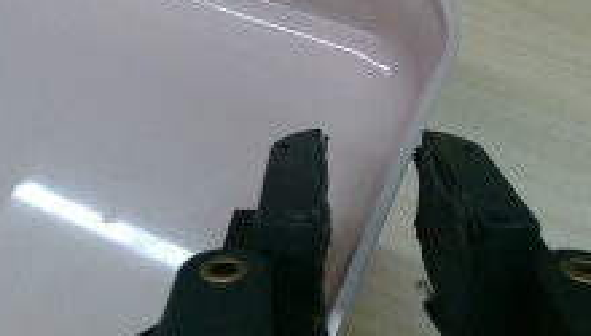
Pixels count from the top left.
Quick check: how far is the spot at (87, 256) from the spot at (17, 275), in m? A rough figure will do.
0.02 meters
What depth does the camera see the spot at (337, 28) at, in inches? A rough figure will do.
7 inches
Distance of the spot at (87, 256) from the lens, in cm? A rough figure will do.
18 centimeters
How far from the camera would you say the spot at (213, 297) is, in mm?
68 millimeters
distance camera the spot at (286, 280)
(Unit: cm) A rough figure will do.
8 centimeters
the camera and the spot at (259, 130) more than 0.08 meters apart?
yes
